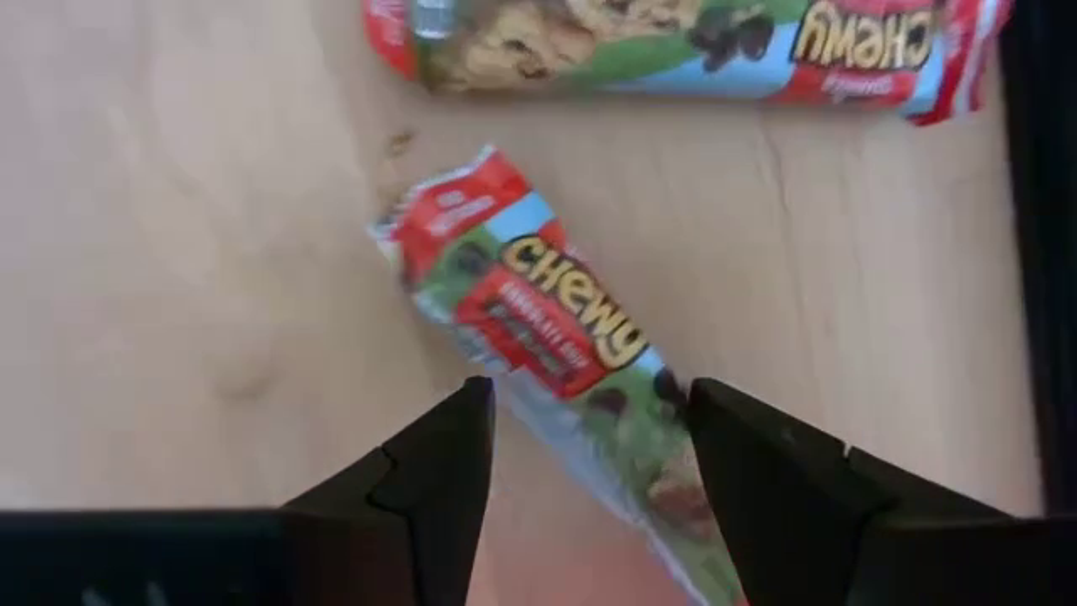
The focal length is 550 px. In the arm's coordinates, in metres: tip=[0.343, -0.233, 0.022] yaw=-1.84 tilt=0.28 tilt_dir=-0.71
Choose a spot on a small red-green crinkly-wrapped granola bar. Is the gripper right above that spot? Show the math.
Small red-green crinkly-wrapped granola bar: pixel (547, 337)
Going straight down, the gripper lands at: (591, 395)
Error right in the image ~ -0.010 m
Error up in the image ~ 0.012 m
Image right, in the arm's axes = (cos(yaw), sin(yaw)) = (cos(-1.84), sin(-1.84)) = (-0.266, -0.964)
Image up, in the arm's axes = (-sin(yaw), cos(yaw)) = (0.964, -0.266)
Move = error right * image right + error up * image up = -0.010 * (-0.266, -0.964) + 0.012 * (0.964, -0.266) = (0.014, 0.006) m
Goal = tip + move = (0.343, -0.233) + (0.014, 0.006) = (0.357, -0.227) m
Length of the move = sqrt(0.014**2 + 0.006**2) = 0.015 m
Lined up (within 0.02 m)? 0.015 < 0.02, so yes
